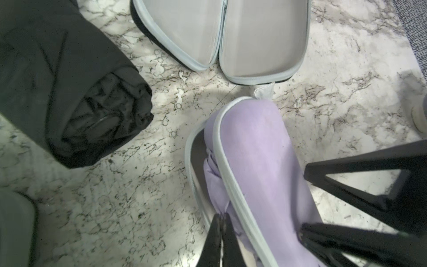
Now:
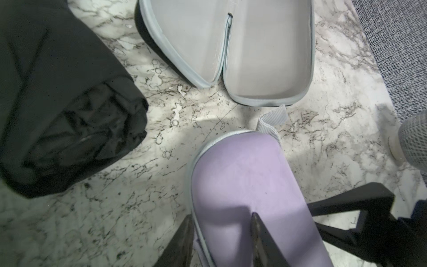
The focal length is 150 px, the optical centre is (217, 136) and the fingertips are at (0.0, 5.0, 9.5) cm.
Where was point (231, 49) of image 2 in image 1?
[227, 32]
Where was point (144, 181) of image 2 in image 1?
[155, 157]
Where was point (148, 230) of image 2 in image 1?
[161, 197]
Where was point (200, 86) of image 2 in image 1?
[197, 69]
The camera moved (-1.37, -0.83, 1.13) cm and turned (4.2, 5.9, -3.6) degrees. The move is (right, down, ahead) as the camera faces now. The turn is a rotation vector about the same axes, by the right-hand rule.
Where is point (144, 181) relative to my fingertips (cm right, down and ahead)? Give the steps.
Match in image 1: (155, 157)
Lens distortion: small, but non-square pixels can throw off triangulation
Depth by eye ≈ 10.7 cm
Right of the camera ≈ -5.3 cm
Down from the camera ≈ 3.0 cm
Offset = (right, down, depth) - fingertips = (-5.3, 3.0, 10.7) - (0.0, 5.0, 9.5) = (-5.3, -2.0, 1.2) cm
Between the fingers? no
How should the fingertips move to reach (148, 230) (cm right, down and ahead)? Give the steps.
Match in image 1: (161, 197)
Lens distortion: small
With the camera's turn undone = (161, 197) rotated by (-4.2, -5.9, 3.6) degrees = (136, 209)
Disparity in y = 209 - 230 = -21 px
Pixels from centre = 209 - 136 = 73 px
Depth = (focal length * move down - pixels from centre * move ahead) / disparity = (150 * (-0.83) - 73 * 1.13) / (-21) = (-124.5 - 82.49) / (-21) = -206.99 / (-21) = 9.9 cm
Right of the camera ≈ -4.6 cm
Down from the camera ≈ 5.9 cm
Offset = (right, down, depth) - fingertips = (-4.6, 5.9, 9.9) - (0.0, 5.0, 9.5) = (-4.6, 0.9, 0.4) cm
Between the fingers? maybe
